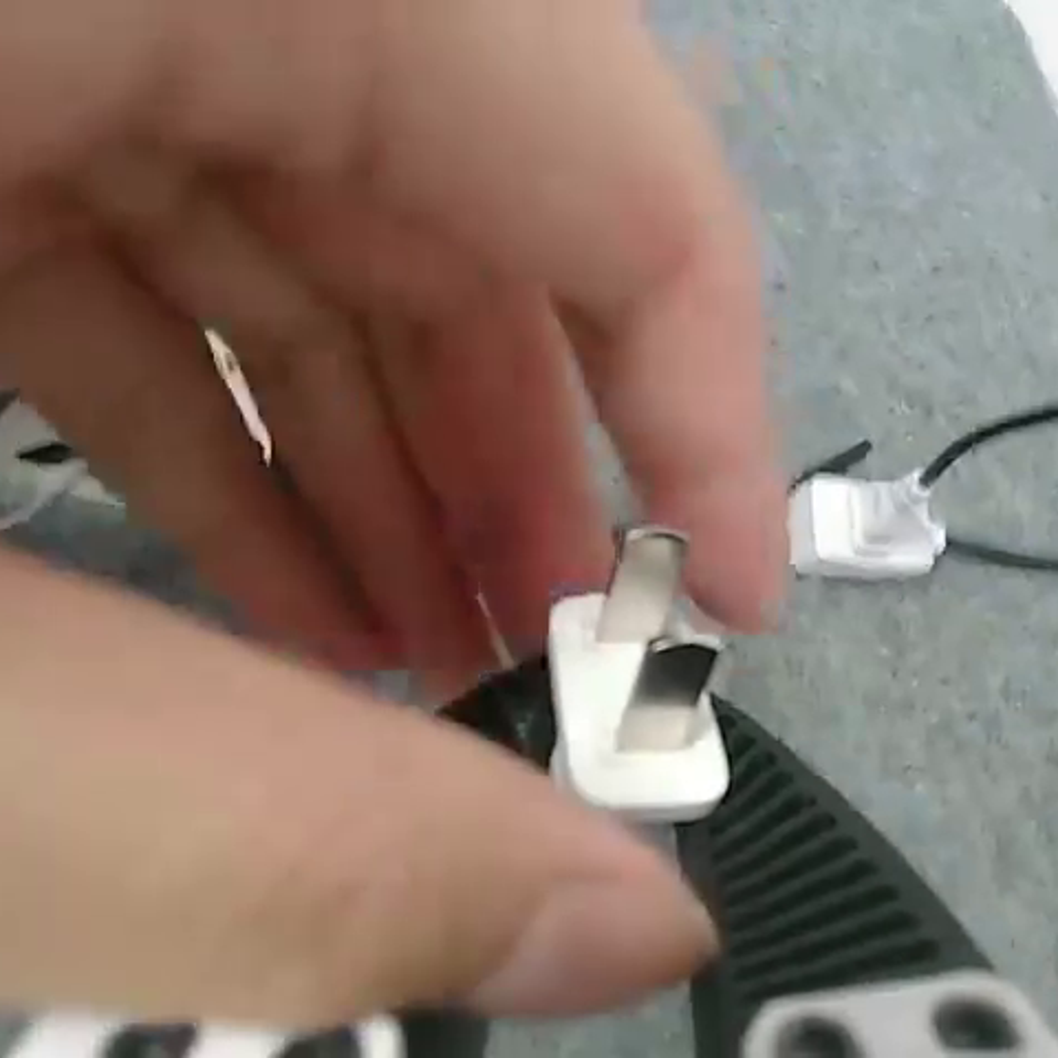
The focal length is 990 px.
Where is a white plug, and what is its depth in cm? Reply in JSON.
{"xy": [858, 530], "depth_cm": 33.9}
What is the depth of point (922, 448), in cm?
39.1
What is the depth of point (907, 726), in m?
0.34
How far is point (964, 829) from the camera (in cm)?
33.6
